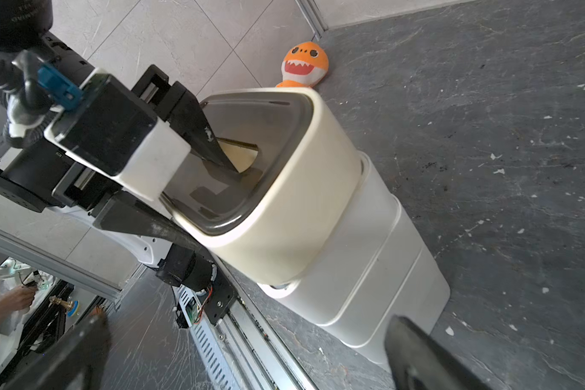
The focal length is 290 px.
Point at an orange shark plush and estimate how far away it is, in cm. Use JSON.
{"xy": [304, 66], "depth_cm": 72.4}
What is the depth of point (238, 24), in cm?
84.2
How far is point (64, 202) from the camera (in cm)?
18.1
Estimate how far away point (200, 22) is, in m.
0.789
